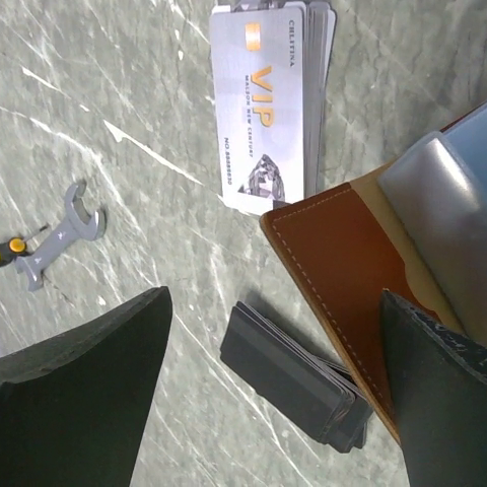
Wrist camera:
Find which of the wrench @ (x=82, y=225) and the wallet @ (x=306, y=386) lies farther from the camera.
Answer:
I'd go with the wrench.
